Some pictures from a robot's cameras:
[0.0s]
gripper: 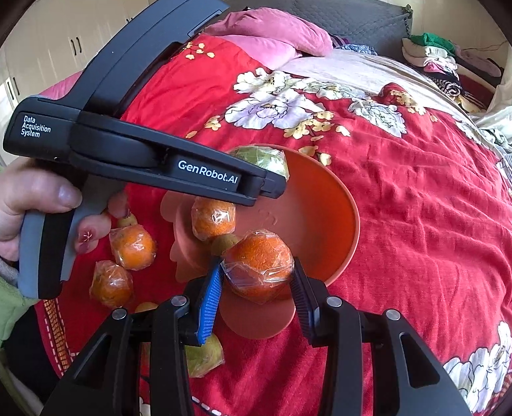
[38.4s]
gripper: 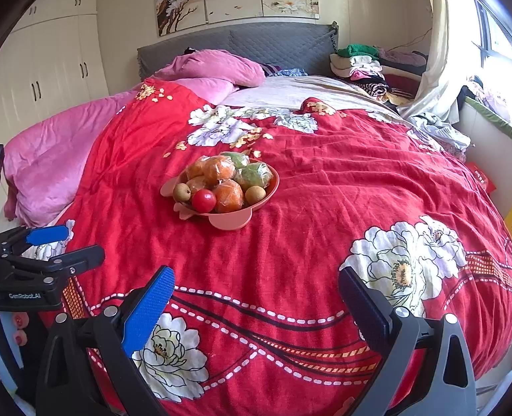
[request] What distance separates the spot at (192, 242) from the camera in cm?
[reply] 22 cm.
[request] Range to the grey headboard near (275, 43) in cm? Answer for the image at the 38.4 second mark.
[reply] 150 cm.
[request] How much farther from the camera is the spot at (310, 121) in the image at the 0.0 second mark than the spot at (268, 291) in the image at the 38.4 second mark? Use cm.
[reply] 8 cm.
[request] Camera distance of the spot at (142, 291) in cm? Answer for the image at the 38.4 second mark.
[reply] 8 cm.
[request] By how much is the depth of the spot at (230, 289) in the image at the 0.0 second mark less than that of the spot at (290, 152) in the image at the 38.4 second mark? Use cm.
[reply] 21 cm.
